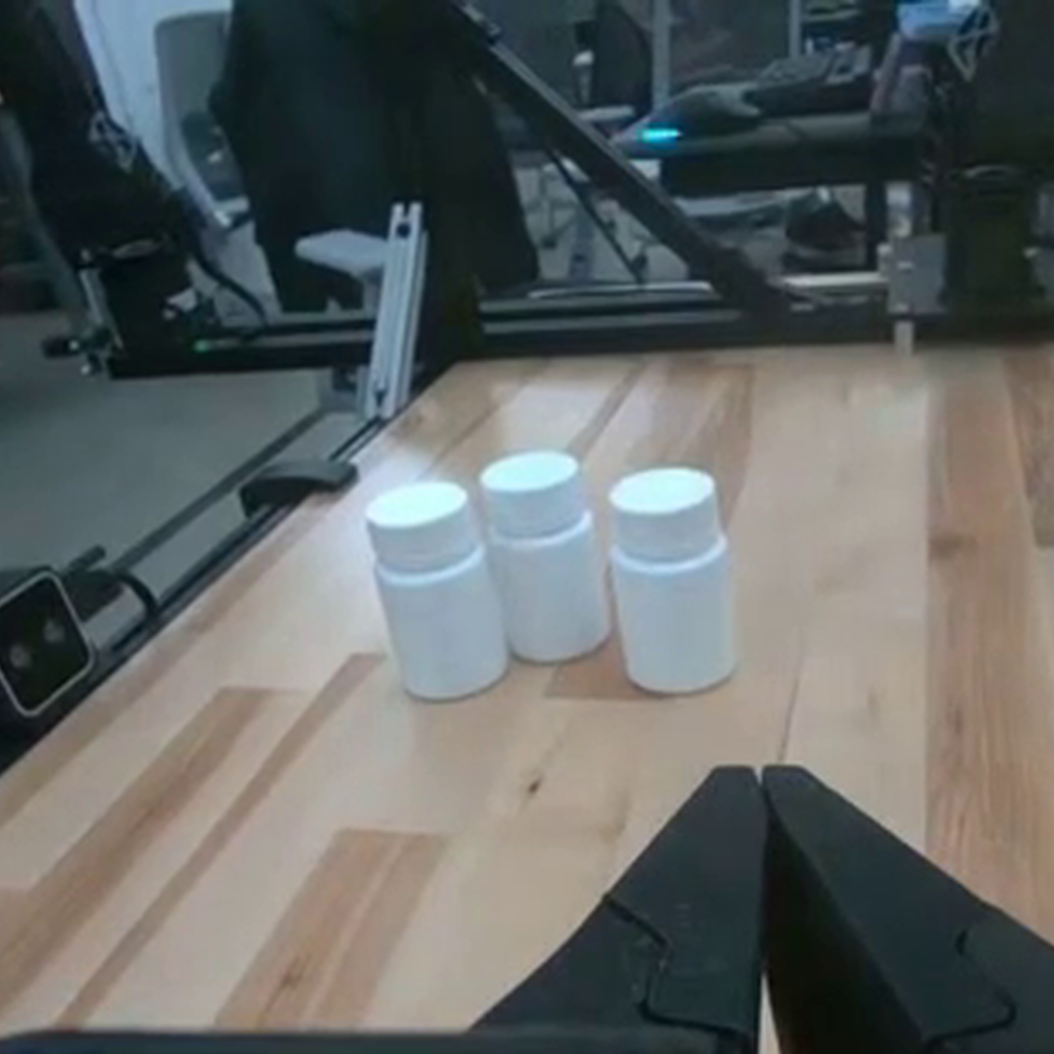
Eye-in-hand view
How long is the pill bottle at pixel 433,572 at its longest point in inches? 3.0
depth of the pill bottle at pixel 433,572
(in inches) 14.8
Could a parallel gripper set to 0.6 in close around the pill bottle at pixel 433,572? no
